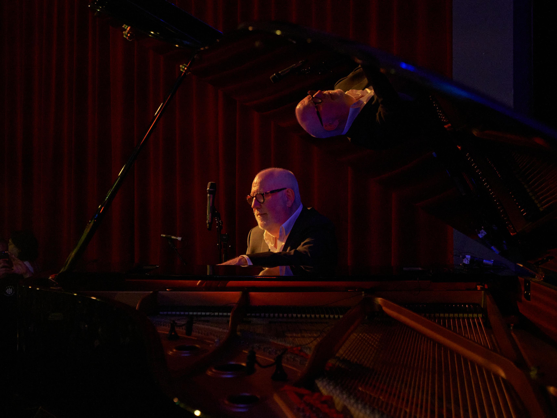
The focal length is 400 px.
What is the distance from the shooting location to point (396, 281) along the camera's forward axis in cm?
161

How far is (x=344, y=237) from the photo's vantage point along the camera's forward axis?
10.8 ft

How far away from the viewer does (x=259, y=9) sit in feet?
11.1

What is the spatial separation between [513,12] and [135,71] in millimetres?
3148

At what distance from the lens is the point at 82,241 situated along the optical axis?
1658 mm

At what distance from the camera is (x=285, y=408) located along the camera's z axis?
877 millimetres

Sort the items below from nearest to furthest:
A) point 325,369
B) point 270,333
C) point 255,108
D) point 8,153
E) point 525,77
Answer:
point 325,369, point 270,333, point 525,77, point 255,108, point 8,153

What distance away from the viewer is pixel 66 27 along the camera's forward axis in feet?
13.1

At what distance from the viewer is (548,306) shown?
126 cm

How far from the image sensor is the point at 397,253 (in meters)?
3.15

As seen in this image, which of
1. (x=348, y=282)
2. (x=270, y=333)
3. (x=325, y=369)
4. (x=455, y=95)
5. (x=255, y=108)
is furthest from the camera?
(x=255, y=108)

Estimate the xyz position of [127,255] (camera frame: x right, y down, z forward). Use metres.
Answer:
(-1.43, 0.44, 3.82)

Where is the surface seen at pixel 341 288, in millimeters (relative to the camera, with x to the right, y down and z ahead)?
(257, 325, 1626)

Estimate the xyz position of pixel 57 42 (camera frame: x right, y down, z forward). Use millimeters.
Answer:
(-2201, -1663, 4039)

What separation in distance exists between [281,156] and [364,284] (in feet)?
6.43

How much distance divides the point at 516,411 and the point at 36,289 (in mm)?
1565

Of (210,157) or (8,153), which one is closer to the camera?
(210,157)

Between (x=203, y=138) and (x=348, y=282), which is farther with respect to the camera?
(x=203, y=138)

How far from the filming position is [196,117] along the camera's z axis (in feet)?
11.8

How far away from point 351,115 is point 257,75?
205 cm

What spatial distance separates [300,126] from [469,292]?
7.12 ft

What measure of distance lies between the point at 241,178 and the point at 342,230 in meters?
0.97

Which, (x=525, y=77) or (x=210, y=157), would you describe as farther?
(x=210, y=157)
